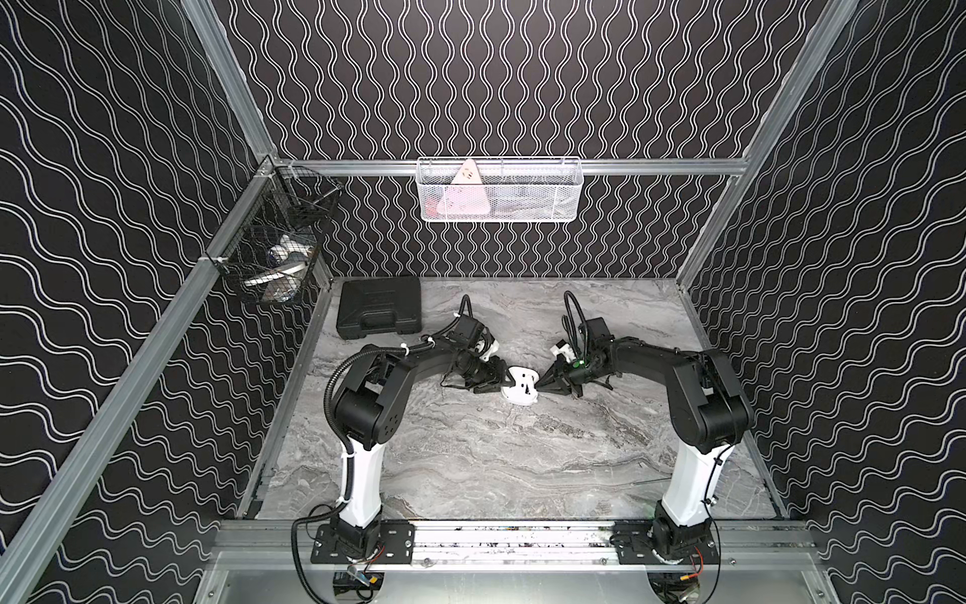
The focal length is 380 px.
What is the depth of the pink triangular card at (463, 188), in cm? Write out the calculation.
Endpoints: (463, 162), (463, 215)
Physical size ≈ 12.2 cm
Size in the image = 215 − 162 = 53 px
Distance from the camera = focal length × physical size / size in the image = 380 × 12.2 / 53 = 87.5 cm
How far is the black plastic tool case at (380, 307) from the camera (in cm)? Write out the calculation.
Endpoints: (337, 310), (422, 304)
Physical size ≈ 24.1 cm
Size in the image = √((422 − 337)² + (310 − 304)²) = 85 px
Distance from the camera = focal length × physical size / size in the image = 380 × 24.1 / 85 = 107.7 cm
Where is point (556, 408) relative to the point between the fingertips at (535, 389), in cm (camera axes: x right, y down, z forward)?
5.5, 5.1, 1.4
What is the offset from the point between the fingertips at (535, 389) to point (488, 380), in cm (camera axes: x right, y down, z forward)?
-11.6, -3.3, -6.5
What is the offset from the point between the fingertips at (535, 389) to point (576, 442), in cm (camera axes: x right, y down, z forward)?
9.3, 12.0, -4.0
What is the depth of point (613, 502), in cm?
81.5
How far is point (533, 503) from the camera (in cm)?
81.2
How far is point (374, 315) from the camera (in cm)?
106.9
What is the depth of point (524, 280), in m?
1.242
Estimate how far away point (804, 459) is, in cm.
78.3
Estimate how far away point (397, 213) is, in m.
1.088
